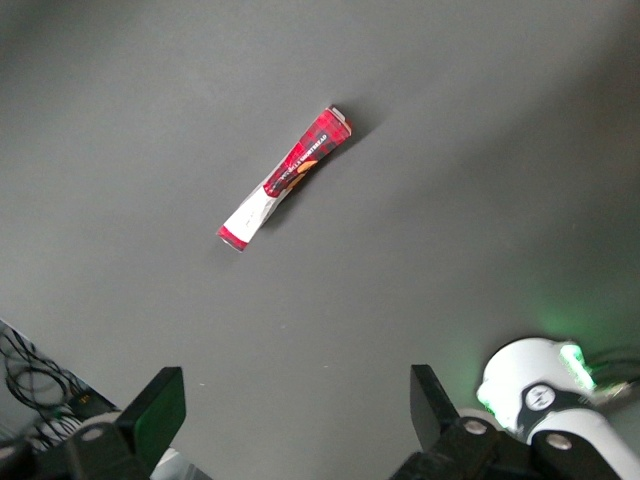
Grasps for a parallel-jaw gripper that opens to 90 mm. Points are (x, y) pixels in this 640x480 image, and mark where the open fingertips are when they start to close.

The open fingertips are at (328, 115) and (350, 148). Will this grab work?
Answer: No

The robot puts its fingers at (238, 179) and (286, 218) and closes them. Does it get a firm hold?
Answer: Yes

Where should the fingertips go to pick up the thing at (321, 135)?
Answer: [[265, 167], [292, 191]]

